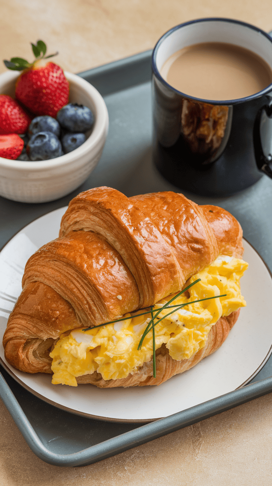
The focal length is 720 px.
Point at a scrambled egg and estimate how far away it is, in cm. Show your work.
Location: (169, 331)
Edges: (53, 378), (246, 268)
Size in pixels = √((246 - 53)² + (378 - 268)²) = 222 px
Physical size ≈ 12.0 cm
Depth = focal length × physical size / size in pixels = 720 × 12.0 / 222 = 38.9 cm
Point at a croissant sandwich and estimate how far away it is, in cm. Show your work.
Location: (127, 290)
Edges: (4, 350), (241, 235)
Size in pixels = √((241 - 4)² + (350 - 235)²) = 263 px
Physical size ≈ 14.3 cm
Depth = focal length × physical size / size in pixels = 720 × 14.3 / 263 = 39.1 cm
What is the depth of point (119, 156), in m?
0.526
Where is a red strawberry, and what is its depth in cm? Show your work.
Location: (40, 83)
Edges: (32, 44), (55, 116)
Size in pixels = √((55 - 32)² + (116 - 44)²) = 76 px
Physical size ≈ 5.0 cm
Depth = focal length × physical size / size in pixels = 720 × 5.0 / 76 = 47.4 cm
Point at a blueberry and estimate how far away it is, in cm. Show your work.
Location: (75, 117)
Edges: (57, 114), (93, 121)
Size in pixels = √((93 - 57)² + (121 - 114)²) = 37 px
Physical size ≈ 2.4 cm
Depth = focal length × physical size / size in pixels = 720 × 2.4 / 37 = 46.7 cm
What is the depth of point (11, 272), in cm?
44.0
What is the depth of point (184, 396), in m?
0.401
